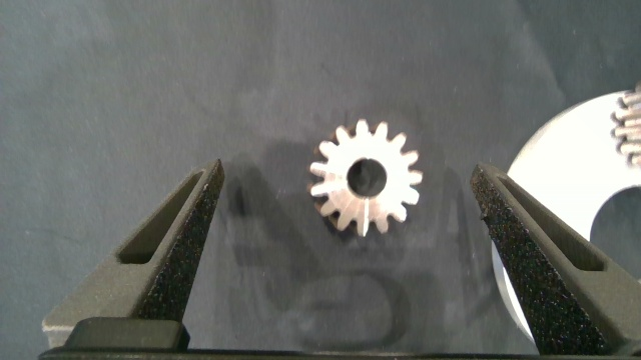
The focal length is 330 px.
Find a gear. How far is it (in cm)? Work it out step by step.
Location: (362, 208)
Opposite edges: (311, 168), (410, 185)
Apparent size = √((410 − 311)² + (185 − 168)²) = 100 px
True size ≈ 3.9 cm
Distance from the camera = focal length × true size ÷ apparent size = 330 × 3.9 ÷ 100 = 12.9 cm
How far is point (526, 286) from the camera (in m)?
0.090
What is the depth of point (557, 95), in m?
0.155
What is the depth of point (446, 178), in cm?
15.1
